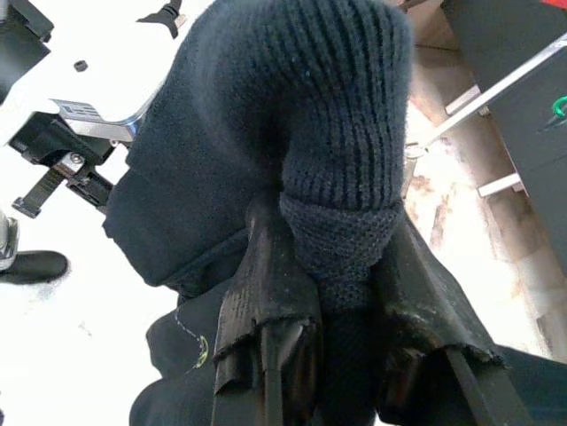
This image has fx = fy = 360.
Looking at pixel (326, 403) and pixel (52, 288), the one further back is pixel (52, 288).
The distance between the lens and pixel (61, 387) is 0.707 meters.
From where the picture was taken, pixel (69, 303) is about 0.754 meters away.
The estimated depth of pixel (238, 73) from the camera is 0.060 meters.
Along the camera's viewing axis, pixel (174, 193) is 0.135 meters out.
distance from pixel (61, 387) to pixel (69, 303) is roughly 0.160 meters
